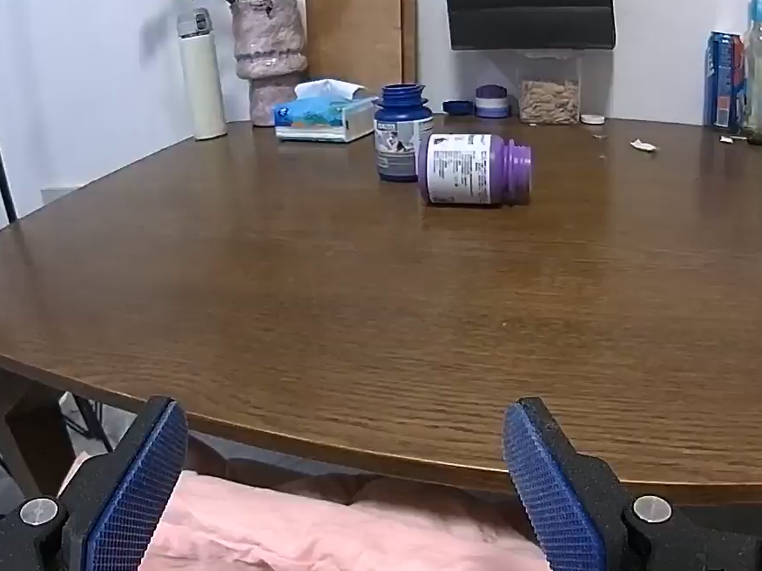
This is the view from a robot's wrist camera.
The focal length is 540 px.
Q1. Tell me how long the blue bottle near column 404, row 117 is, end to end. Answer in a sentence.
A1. The longest visible dimension of the blue bottle near column 404, row 117 is 10.2 centimetres.

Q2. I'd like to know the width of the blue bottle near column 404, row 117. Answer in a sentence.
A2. The real-world width of the blue bottle near column 404, row 117 is close to 5.8 centimetres.

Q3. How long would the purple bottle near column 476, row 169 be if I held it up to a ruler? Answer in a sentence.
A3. Measured end to end, the purple bottle near column 476, row 169 is approximately 10.1 centimetres.

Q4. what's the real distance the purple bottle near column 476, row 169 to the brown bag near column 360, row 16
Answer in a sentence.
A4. The direct distance between the purple bottle near column 476, row 169 and the brown bag near column 360, row 16 works out to 52.1 centimetres.

